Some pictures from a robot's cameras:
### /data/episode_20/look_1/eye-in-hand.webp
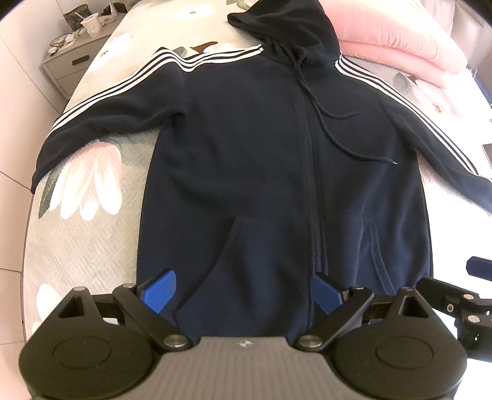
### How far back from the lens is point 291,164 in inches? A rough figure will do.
~14 inches.

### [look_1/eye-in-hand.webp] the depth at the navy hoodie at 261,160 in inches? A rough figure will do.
~14 inches.

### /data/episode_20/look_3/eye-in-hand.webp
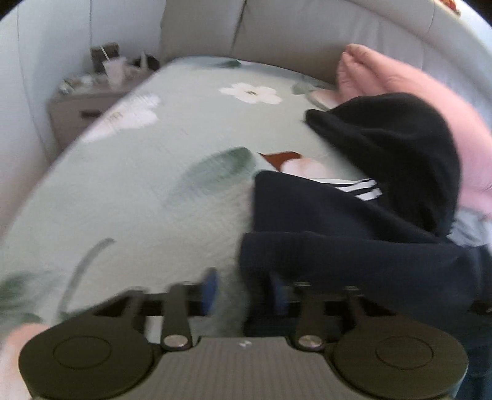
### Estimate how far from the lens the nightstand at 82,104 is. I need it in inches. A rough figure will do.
~26 inches.

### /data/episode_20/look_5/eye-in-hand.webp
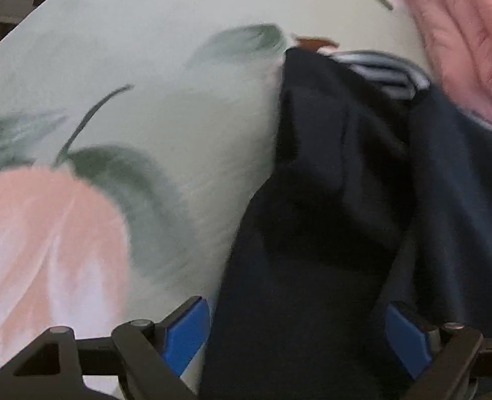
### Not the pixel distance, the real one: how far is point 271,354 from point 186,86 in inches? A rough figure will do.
~10 inches.

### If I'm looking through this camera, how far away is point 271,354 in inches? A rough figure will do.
~9 inches.

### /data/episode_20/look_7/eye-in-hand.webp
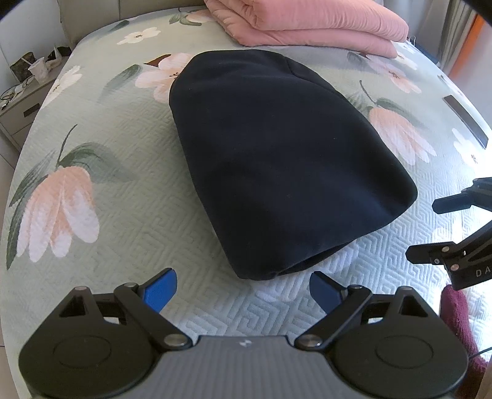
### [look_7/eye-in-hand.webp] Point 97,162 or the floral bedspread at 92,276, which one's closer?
The floral bedspread at 92,276.

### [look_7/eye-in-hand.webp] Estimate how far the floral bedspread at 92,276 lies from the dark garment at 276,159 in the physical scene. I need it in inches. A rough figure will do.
~8 inches.

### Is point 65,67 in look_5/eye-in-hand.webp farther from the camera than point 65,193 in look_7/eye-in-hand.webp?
Yes.

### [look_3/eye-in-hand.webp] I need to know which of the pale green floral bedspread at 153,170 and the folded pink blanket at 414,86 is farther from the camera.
The folded pink blanket.

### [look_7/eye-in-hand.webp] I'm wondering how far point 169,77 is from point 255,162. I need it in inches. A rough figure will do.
~11 inches.

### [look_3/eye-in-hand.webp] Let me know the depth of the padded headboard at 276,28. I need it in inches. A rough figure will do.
~21 inches.

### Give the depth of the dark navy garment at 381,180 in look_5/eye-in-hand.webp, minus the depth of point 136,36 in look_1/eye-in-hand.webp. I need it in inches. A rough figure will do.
-6 inches.

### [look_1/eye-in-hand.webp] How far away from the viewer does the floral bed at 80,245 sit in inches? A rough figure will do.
~12 inches.

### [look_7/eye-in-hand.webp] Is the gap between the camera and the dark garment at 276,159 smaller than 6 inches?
No.

